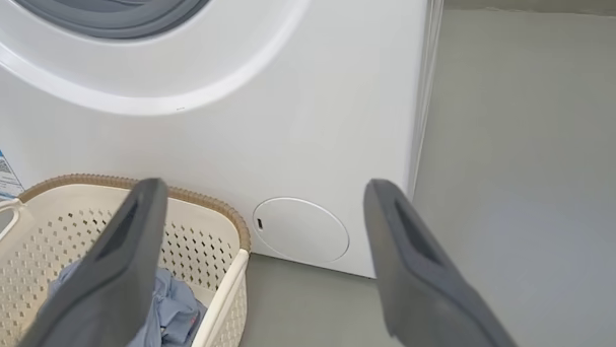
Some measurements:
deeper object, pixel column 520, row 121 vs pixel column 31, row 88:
Pixel column 520, row 121
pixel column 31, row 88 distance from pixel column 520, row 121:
651 mm
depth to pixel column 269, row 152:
471 mm
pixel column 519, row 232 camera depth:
618 mm
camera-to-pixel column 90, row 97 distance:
495 mm
